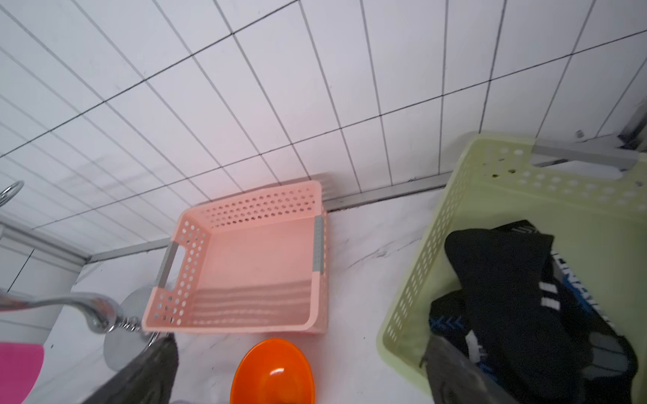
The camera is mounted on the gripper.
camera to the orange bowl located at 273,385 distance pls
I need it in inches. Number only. 12.9
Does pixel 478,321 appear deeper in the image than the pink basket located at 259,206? No
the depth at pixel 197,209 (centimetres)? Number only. 47.3
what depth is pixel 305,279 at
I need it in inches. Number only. 16.3
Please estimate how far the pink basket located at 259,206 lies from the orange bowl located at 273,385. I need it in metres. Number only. 0.263
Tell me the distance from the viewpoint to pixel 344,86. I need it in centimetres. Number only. 32.9
